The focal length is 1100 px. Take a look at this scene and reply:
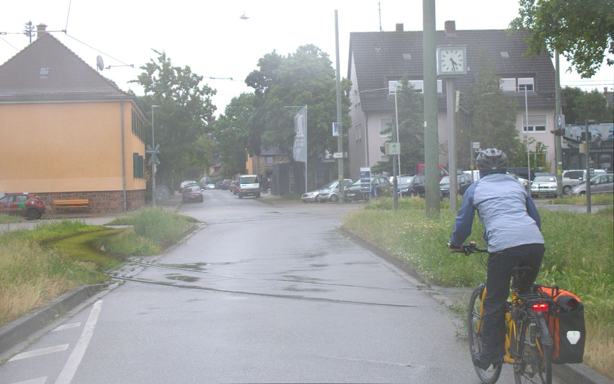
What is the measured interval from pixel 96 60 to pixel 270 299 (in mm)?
55299

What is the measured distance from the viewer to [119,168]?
64840 mm

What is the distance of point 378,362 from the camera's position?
9037 mm

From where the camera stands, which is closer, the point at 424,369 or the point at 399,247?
the point at 424,369

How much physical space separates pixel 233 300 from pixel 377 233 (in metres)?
13.4

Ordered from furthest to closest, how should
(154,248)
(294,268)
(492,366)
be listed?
(154,248) → (294,268) → (492,366)

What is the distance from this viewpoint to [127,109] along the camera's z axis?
64.9 metres

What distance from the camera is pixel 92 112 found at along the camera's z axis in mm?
64639

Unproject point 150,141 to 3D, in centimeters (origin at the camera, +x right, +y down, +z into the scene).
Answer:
(-1057, -316, 7476)

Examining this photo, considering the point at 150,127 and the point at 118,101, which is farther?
the point at 150,127

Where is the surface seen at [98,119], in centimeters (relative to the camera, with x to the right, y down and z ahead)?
(-1219, -402, 6468)

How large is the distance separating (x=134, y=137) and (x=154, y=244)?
4276cm

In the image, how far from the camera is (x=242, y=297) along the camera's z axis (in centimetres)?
1409

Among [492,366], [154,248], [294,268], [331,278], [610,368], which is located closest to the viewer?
[492,366]

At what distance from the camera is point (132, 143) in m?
64.9

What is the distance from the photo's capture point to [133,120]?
213ft

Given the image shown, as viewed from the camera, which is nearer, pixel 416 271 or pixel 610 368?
pixel 610 368

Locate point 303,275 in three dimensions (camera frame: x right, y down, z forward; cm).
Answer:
(-3, 135, 1716)

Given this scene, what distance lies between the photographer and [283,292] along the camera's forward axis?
14487mm

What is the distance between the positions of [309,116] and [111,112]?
19.2 m

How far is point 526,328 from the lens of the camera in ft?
22.6

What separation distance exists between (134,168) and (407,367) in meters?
57.3

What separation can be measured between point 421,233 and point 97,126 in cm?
4685
